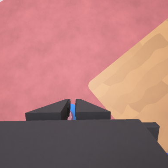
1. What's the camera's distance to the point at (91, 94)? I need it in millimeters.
roughly 367 mm
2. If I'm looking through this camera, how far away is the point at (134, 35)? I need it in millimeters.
roughly 398 mm
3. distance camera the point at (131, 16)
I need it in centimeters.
roughly 41.5 cm
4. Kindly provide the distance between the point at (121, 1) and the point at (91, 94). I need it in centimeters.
roughly 29.9 cm
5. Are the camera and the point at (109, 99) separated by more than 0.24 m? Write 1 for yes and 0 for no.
1
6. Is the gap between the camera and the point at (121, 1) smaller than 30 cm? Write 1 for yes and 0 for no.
0
